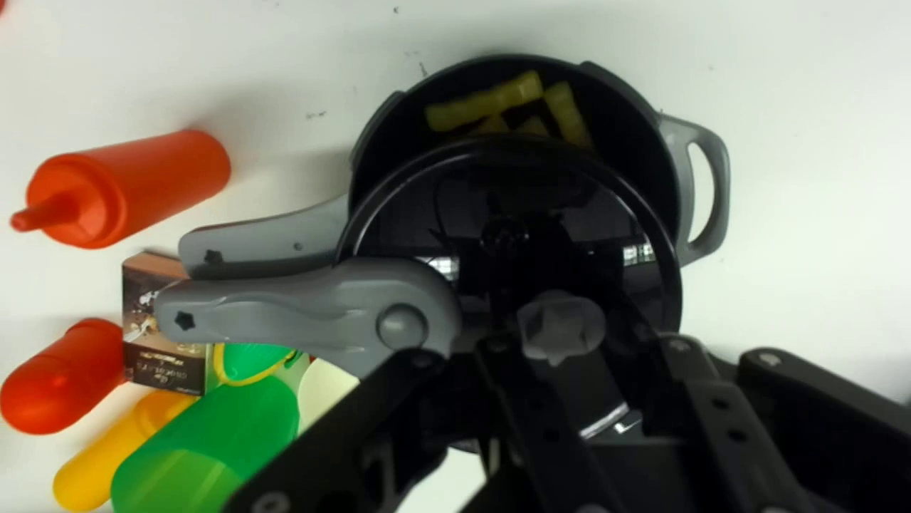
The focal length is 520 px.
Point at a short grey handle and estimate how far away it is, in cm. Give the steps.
Pixel: (681, 132)
Edge pixels: (691, 122), (709, 254)
Size in the image = √((709 - 691)² + (254 - 122)²) = 133 px
True size ≈ 4.7 cm
Depth = focal length · true size / size in the image = 520 · 4.7 / 133 = 18.4 cm
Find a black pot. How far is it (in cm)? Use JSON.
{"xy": [640, 140], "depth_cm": 17.9}
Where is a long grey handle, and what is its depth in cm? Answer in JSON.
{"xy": [282, 244], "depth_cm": 20.0}
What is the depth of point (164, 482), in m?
0.261
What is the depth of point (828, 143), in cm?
24.1
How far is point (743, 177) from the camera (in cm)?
24.9
